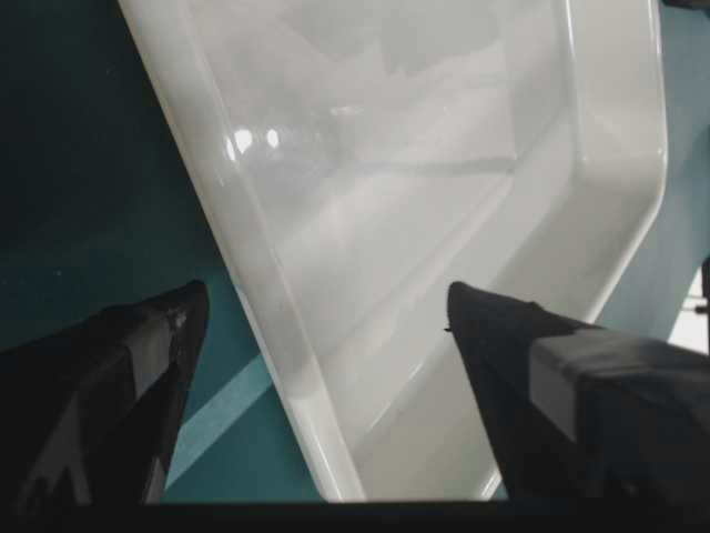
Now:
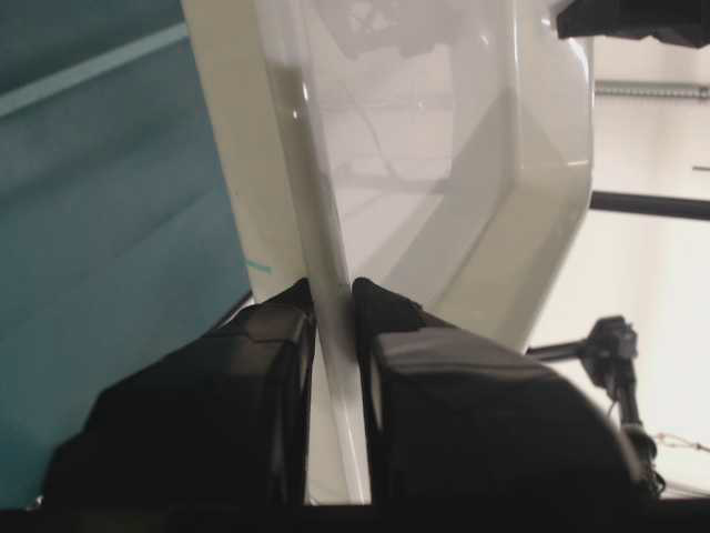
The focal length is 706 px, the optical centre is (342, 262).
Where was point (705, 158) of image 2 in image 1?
out of view
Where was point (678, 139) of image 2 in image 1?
out of view
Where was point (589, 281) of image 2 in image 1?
out of view
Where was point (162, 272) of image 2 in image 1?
[639, 308]
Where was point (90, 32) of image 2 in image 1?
out of view
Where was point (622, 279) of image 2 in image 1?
out of view
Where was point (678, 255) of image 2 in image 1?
out of view
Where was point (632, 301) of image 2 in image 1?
out of view
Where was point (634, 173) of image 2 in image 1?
out of view
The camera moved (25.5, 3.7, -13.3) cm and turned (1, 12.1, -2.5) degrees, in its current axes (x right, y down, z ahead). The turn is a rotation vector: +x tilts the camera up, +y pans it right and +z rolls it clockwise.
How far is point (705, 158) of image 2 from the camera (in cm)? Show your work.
Match in image 1: out of view, so can't triangulate
Depth by eye: about 143.3 cm
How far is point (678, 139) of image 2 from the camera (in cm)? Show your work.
Match in image 1: out of view, so can't triangulate
Depth by eye: about 143.9 cm
